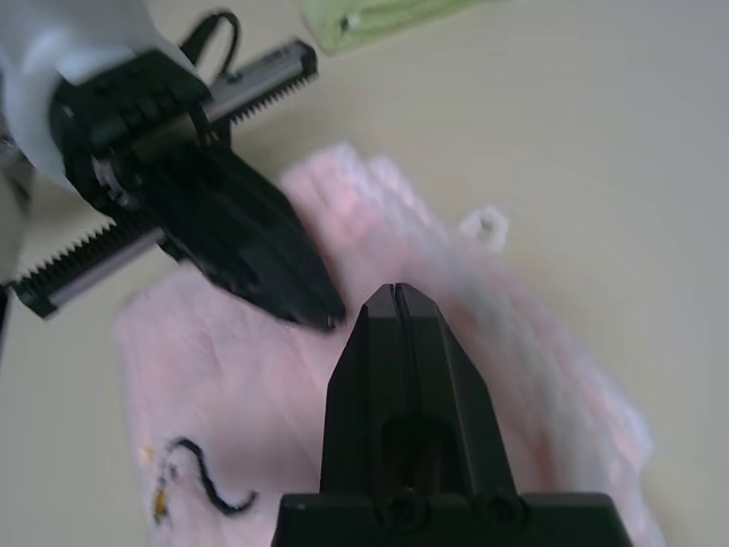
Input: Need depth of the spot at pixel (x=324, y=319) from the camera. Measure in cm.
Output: Along the camera's viewing axis, the spot at pixel (x=324, y=319) is 14.2 centimetres out.
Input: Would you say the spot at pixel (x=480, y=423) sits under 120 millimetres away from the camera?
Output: yes
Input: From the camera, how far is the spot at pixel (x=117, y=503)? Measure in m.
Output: Measured from the camera, the spot at pixel (x=117, y=503) is 0.159 metres away.
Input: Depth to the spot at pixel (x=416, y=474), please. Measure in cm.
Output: Relative to the camera, the spot at pixel (x=416, y=474) sits at a depth of 7.7 centimetres.
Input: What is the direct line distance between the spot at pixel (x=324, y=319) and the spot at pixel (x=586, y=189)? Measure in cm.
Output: Going straight from the spot at pixel (x=324, y=319) to the spot at pixel (x=586, y=189) covers 13.5 centimetres.
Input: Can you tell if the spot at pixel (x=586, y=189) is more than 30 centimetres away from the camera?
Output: no
